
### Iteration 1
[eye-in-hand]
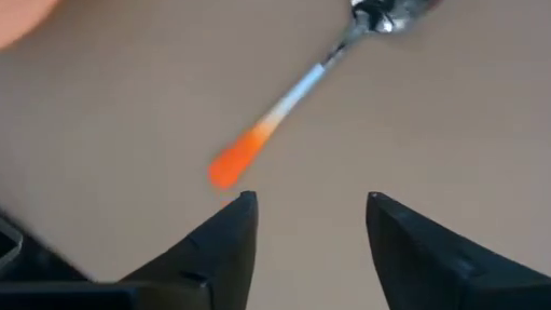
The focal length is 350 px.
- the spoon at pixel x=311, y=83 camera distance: 17.0 cm
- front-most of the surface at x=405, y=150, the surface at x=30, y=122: The surface at x=405, y=150

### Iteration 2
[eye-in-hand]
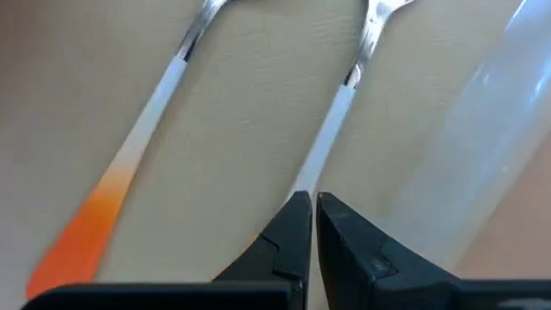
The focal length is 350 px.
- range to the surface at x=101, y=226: 11.7 cm

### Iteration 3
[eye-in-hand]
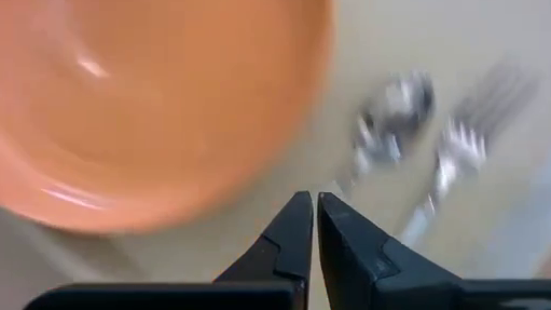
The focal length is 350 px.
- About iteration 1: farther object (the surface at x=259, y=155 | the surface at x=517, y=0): The surface at x=259, y=155
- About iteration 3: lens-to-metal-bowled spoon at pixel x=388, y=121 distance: 21.1 cm
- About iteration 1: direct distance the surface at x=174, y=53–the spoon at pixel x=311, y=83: 7.3 cm
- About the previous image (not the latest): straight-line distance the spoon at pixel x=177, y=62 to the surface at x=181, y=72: 0.4 cm
